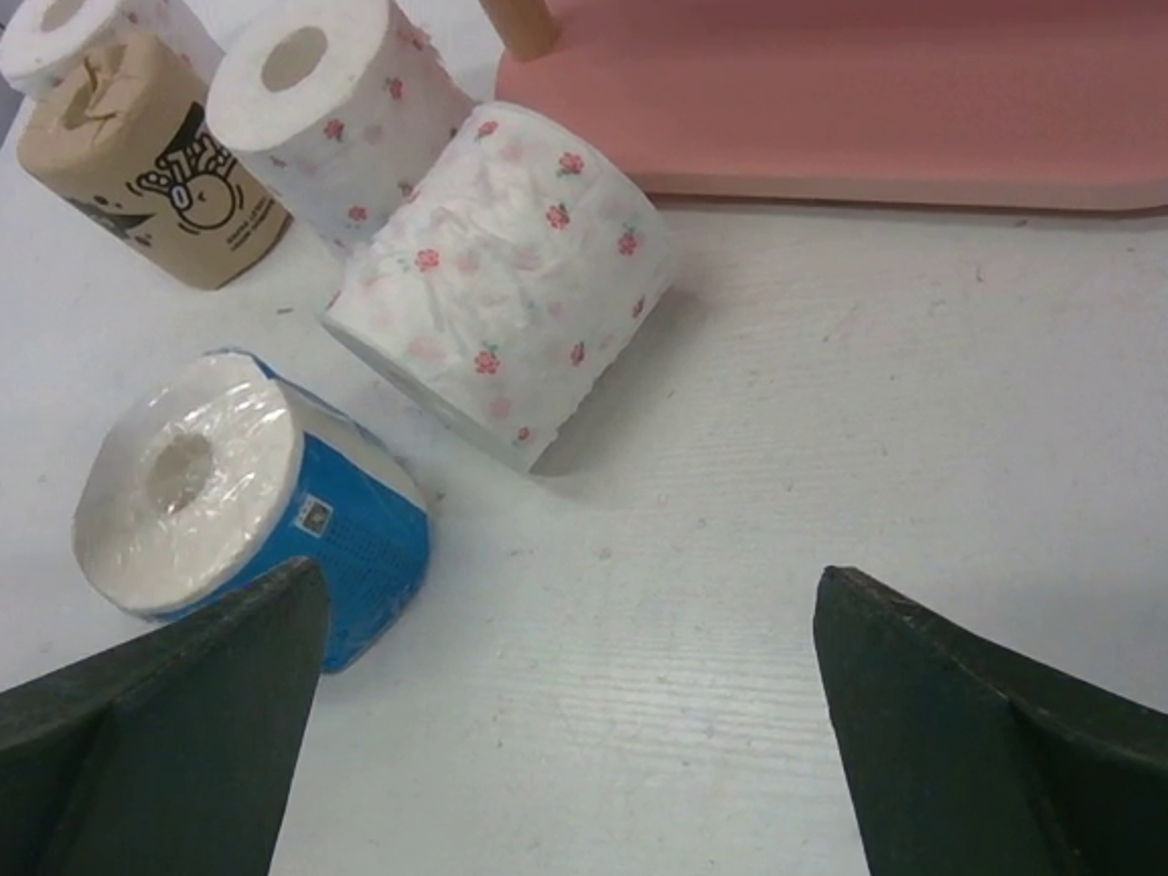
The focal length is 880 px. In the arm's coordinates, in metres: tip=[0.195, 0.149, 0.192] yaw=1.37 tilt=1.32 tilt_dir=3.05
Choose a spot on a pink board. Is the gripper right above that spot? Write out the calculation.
Pink board: at (994, 98)
Where the gripper would land: (787, 733)
Offset right in the picture: about 0.112 m
Offset up in the picture: about 0.240 m
Picture right, in the arm's axes = (cos(yaw), sin(yaw)) = (cos(1.37), sin(1.37)) = (0.199, 0.980)
Picture up, in the arm's axes = (-sin(yaw), cos(yaw)) = (-0.980, 0.199)
Move = offset right * picture right + offset up * picture up = 0.112 * (0.199, 0.980) + 0.240 * (-0.980, 0.199) = (-0.213, 0.158) m
New position = tip + move = (0.195, 0.149) + (-0.213, 0.158) = (-0.018, 0.307) m
Length of the move = sqrt((-0.213)^2 + 0.158^2) = 0.265 m
Lined up (within 0.02 m)? 0.265 >= 0.02, so no
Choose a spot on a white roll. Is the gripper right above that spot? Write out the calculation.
White roll: at (337, 100)
Where the gripper would land: (787, 733)
Offset right in the picture: about -0.154 m
Offset up in the picture: about 0.267 m
Picture right, in the arm's axes = (cos(yaw), sin(yaw)) = (cos(1.37), sin(1.37)) = (0.199, 0.980)
Picture up, in the arm's axes = (-sin(yaw), cos(yaw)) = (-0.980, 0.199)
Move = offset right * picture right + offset up * picture up = -0.154 * (0.199, 0.980) + 0.267 * (-0.980, 0.199) = (-0.292, -0.098) m
New position = tip + move = (0.195, 0.149) + (-0.292, -0.098) = (-0.097, 0.051) m
Length of the move = sqrt((-0.292)^2 + (-0.098)^2) = 0.308 m
Lined up (within 0.02 m)? 0.308 >= 0.02, so no
